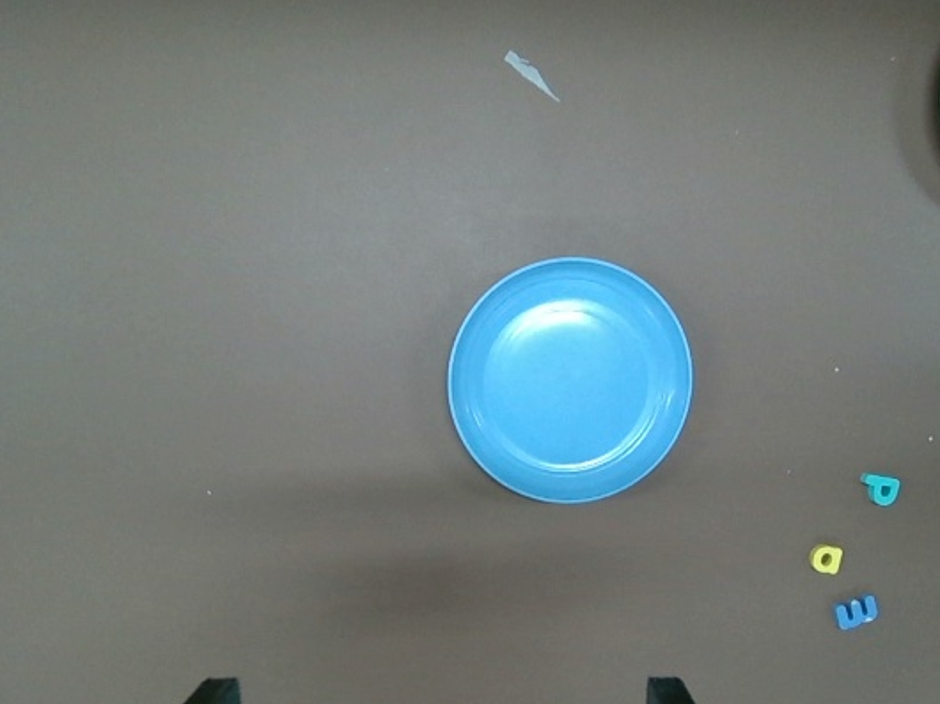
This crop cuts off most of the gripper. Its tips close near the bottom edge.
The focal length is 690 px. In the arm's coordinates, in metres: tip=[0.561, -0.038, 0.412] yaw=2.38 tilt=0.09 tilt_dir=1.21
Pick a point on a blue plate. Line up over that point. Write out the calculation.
Blue plate: at (568, 364)
Going straight down, the gripper lands at: (460, 430)
Gap right in the image ≈ 0.090 m
Gap up in the image ≈ 0.050 m
Image right, in the arm's axes = (cos(yaw), sin(yaw)) = (cos(2.38), sin(2.38)) = (-0.724, 0.690)
Image up, in the arm's axes = (-sin(yaw), cos(yaw)) = (-0.690, -0.724)
Move = gap right × image right + gap up × image up = 0.090 × (-0.724, 0.690) + 0.050 × (-0.690, -0.724) = (-0.100, 0.026) m
Target = tip + move = (0.561, -0.038) + (-0.100, 0.026) = (0.461, -0.012) m
Distance to move = √((-0.100)² + 0.026²) = 0.103 m
Lined up before moving (within 0.02 m)? 0.103 ≥ 0.02, so no
